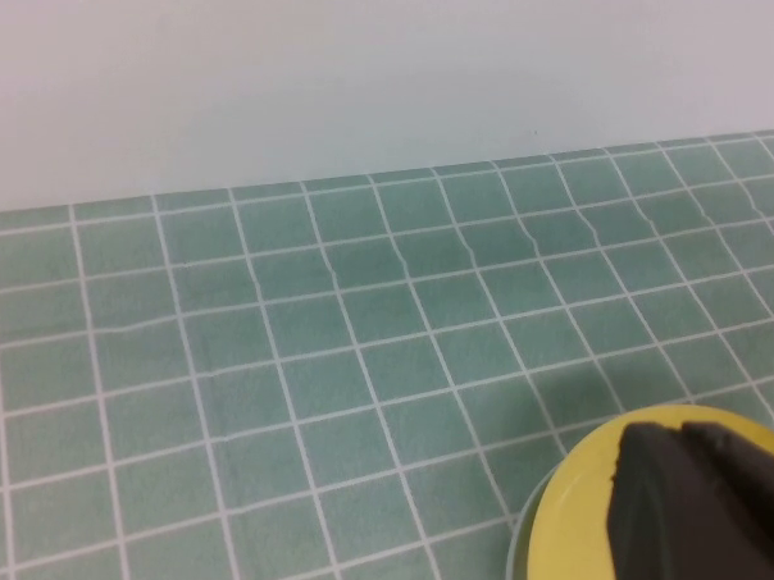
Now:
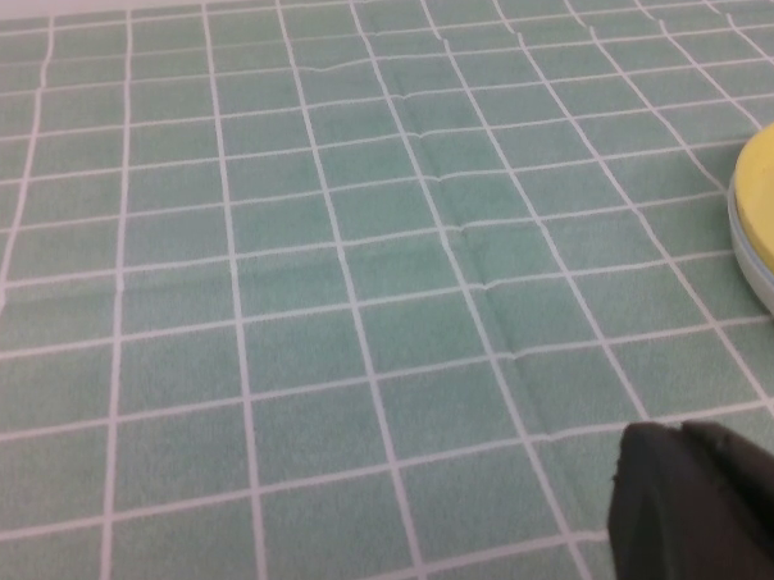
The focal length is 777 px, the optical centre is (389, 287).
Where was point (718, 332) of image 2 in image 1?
out of view
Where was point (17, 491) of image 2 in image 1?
out of view
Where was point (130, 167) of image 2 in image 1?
out of view
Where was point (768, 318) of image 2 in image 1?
out of view
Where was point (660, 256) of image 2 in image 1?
out of view
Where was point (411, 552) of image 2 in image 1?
out of view
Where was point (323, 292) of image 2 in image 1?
out of view
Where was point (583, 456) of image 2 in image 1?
out of view
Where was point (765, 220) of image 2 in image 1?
out of view
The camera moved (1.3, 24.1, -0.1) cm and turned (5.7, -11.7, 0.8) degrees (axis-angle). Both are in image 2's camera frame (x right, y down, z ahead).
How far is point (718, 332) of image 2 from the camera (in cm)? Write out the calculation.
Same point in image 1: out of view, so can't triangulate
Depth by eye ≈ 33.2 cm
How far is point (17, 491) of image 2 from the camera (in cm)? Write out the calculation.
Same point in image 1: out of view, so can't triangulate
Depth by eye ≈ 28.2 cm
